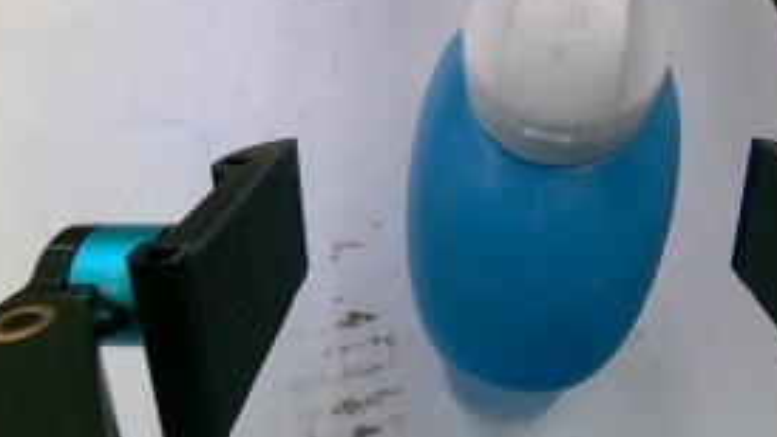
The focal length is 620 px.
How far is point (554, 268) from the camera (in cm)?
10.5
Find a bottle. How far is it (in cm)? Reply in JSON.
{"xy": [545, 160], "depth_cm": 10.0}
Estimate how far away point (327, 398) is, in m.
0.251
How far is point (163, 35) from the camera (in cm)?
33.0
